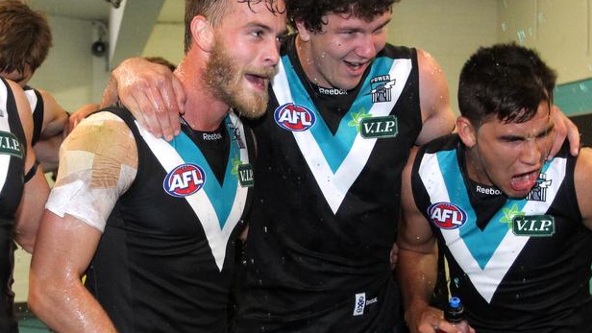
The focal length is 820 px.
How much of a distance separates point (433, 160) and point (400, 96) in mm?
316

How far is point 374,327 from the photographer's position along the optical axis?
3.23m

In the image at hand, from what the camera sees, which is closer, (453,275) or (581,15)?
(453,275)

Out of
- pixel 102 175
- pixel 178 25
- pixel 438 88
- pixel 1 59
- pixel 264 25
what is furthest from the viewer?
pixel 178 25

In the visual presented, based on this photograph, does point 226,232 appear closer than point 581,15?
Yes

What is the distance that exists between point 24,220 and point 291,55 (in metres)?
1.39

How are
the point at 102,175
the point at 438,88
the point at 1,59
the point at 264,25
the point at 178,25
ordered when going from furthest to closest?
the point at 178,25 > the point at 1,59 > the point at 438,88 > the point at 264,25 > the point at 102,175

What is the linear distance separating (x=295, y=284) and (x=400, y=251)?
0.73 m

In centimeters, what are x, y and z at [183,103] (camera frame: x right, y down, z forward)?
(-38, -21, 271)

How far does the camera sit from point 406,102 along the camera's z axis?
3.23 m

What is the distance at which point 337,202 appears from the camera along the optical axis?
310 cm

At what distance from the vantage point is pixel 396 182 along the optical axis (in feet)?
10.7

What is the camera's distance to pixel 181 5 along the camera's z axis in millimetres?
8723

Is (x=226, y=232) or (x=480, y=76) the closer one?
(x=226, y=232)

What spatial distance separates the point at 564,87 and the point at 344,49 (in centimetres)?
847

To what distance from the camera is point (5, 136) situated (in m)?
1.99

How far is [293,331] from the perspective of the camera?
3.11 meters

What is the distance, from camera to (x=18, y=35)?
13.1 ft

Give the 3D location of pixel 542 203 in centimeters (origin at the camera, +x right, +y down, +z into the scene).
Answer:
(93, 14, 328)

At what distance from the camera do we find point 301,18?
10.7 feet

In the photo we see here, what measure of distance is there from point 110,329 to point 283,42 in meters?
1.38

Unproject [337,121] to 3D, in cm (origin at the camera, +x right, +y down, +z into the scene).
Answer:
(15, -17, 316)

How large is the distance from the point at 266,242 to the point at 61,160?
986 mm
